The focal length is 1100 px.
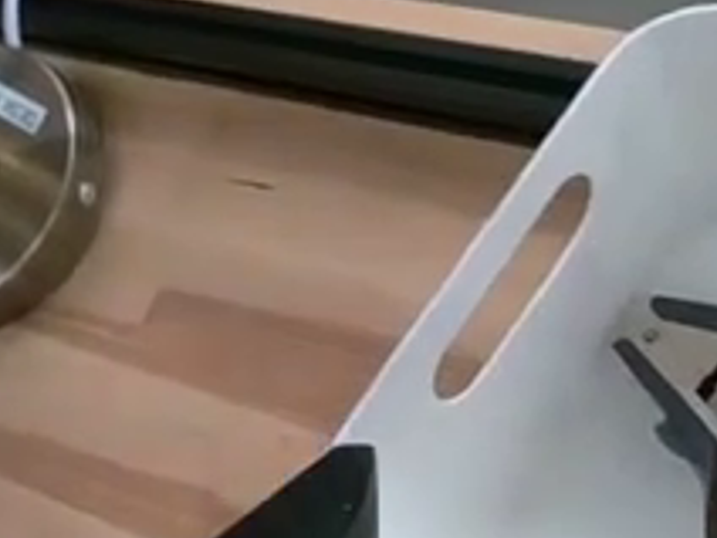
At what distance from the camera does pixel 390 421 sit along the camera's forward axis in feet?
0.710

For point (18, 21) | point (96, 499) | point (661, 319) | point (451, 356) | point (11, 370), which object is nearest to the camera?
point (661, 319)

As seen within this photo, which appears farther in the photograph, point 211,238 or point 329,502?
point 211,238

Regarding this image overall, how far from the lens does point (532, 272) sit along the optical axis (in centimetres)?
29.8

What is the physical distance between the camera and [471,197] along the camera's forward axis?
316 mm

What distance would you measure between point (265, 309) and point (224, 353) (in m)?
0.017

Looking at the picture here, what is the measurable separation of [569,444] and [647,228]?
0.188 feet

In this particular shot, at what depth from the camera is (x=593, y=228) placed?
0.245 meters

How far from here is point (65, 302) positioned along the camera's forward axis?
35.7 cm

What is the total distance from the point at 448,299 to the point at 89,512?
0.512ft

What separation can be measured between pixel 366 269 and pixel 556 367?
7.8cm

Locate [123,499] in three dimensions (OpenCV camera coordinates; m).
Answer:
(-0.066, 0.066, 0.318)

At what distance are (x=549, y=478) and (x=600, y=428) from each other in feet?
0.059

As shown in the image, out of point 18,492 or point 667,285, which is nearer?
point 667,285

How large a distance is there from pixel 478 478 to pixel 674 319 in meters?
0.061

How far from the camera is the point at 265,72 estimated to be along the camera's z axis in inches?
13.86

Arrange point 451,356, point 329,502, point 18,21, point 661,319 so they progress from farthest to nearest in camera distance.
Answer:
point 18,21, point 451,356, point 661,319, point 329,502

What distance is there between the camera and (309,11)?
1.161 feet

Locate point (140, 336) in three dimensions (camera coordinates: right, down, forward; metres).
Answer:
(-0.066, 0.021, 0.340)

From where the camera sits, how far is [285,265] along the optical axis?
1.086 feet

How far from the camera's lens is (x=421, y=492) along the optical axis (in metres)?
0.234

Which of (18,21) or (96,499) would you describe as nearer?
(96,499)

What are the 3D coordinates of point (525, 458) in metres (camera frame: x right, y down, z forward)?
(0.042, 0.047, 0.266)
